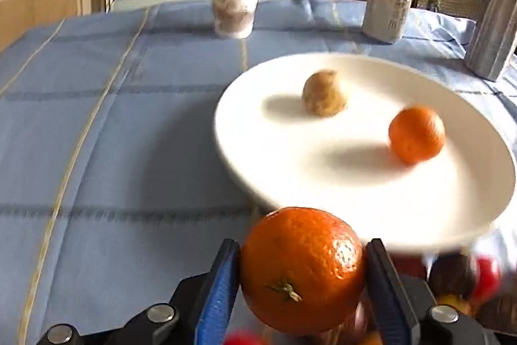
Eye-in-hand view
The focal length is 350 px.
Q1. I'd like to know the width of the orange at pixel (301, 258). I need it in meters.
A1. 0.040 m

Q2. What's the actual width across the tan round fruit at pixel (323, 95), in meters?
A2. 0.037 m

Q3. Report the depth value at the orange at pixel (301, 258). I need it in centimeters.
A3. 10.4 cm

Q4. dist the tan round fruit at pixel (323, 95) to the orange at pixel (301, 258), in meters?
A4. 0.225 m

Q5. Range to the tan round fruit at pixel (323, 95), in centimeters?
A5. 30.9 cm

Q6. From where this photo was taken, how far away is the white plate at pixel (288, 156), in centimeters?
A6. 27.9 cm

